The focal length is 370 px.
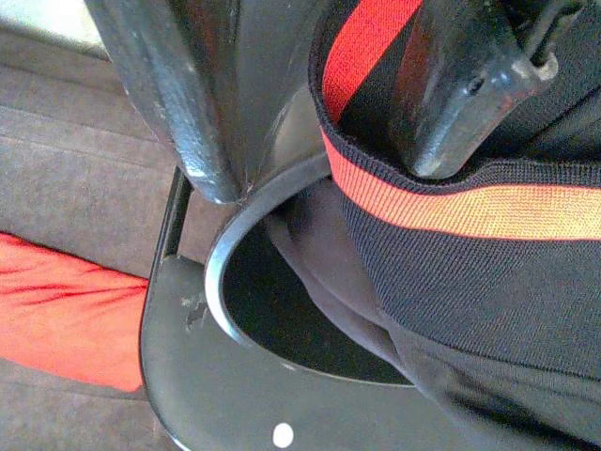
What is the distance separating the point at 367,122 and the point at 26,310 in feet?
2.197

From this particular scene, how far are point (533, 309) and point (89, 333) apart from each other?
26.32 inches

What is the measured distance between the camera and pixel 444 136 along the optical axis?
69mm

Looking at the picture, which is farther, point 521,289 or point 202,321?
point 202,321

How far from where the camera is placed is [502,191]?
0.081 meters

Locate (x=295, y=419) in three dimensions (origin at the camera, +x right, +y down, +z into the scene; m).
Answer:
(-0.006, 0.184, 0.361)

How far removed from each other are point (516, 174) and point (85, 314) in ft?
2.157

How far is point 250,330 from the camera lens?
9.57 inches

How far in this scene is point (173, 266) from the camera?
35.5cm

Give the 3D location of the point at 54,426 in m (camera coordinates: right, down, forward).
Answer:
(-0.498, 0.400, 0.754)

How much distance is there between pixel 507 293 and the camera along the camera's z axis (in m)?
0.095

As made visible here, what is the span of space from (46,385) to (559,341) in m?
0.931

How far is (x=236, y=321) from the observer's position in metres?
0.218

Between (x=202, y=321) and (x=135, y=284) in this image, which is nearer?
(x=202, y=321)

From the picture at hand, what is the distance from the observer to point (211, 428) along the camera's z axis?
34.7cm

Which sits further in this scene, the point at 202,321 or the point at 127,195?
the point at 127,195

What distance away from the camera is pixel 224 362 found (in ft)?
1.160
